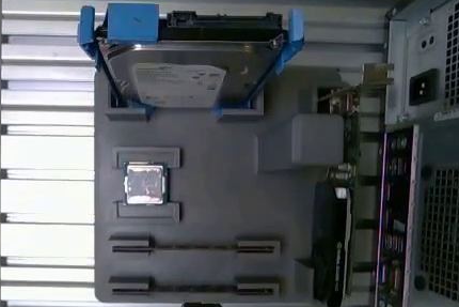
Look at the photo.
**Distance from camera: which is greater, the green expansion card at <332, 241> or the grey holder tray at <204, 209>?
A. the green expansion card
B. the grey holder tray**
B. the grey holder tray

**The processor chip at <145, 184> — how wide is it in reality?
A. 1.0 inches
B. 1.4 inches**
B. 1.4 inches

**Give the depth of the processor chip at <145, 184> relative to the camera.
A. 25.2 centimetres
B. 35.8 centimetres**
B. 35.8 centimetres

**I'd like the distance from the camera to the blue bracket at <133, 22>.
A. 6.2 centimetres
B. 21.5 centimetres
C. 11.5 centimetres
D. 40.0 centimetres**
B. 21.5 centimetres

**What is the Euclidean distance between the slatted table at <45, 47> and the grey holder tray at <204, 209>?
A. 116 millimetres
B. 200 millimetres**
B. 200 millimetres

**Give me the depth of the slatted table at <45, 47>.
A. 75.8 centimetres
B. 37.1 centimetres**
B. 37.1 centimetres

